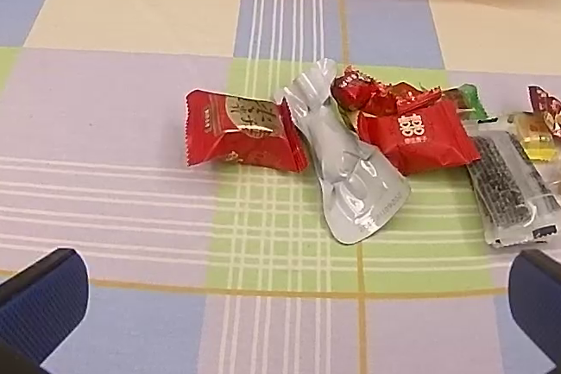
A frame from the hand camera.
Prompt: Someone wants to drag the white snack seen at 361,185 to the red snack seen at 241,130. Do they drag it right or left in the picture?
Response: left

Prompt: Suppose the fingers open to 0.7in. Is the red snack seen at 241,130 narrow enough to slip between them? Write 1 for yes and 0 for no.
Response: 0

